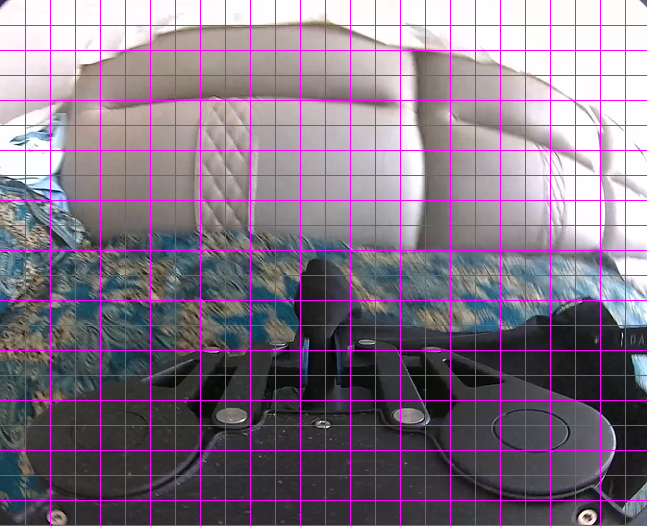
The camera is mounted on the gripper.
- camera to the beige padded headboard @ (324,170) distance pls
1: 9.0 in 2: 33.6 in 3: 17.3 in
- 3
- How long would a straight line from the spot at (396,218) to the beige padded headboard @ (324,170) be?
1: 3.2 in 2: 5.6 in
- 2
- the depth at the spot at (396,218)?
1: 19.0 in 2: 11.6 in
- 1
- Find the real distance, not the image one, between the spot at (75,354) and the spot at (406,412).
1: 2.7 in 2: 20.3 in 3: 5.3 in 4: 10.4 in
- 4
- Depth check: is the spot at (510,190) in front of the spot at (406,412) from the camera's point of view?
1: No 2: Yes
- 1
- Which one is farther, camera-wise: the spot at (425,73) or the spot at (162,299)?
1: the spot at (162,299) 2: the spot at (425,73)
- 2
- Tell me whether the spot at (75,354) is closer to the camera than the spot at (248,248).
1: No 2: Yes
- 2
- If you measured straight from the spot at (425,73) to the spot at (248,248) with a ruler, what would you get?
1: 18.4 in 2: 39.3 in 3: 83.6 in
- 1
